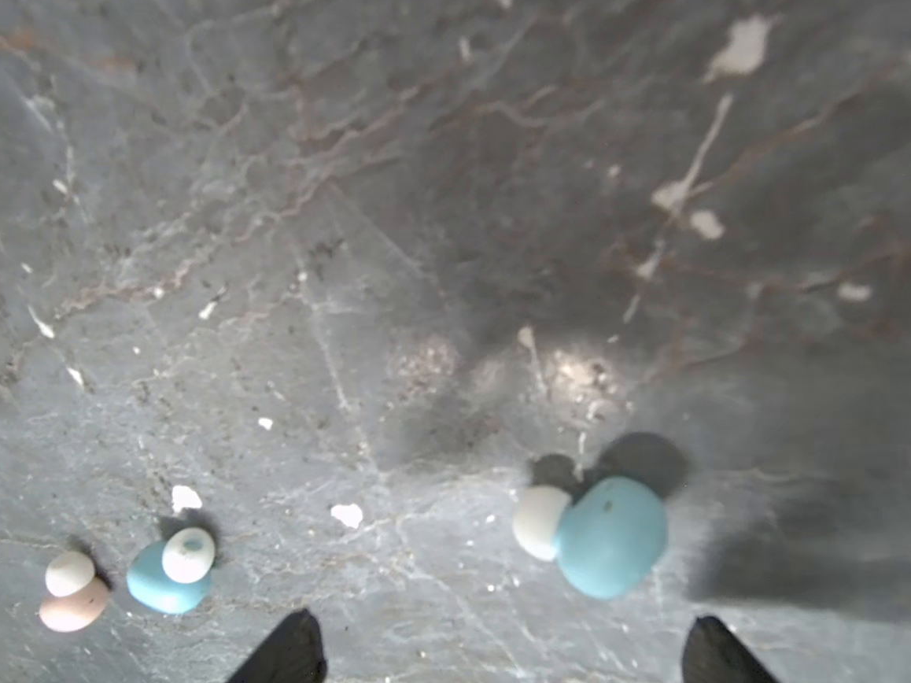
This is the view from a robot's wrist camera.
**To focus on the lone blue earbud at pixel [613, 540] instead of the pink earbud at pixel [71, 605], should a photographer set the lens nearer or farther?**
Nearer.

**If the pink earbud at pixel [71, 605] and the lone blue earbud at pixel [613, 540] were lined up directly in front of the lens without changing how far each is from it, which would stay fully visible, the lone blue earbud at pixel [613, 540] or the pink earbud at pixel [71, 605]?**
The lone blue earbud.

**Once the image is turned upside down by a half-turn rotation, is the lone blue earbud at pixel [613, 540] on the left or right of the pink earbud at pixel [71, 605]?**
Left.

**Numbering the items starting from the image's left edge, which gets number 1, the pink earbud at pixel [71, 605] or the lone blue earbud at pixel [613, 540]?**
The pink earbud.

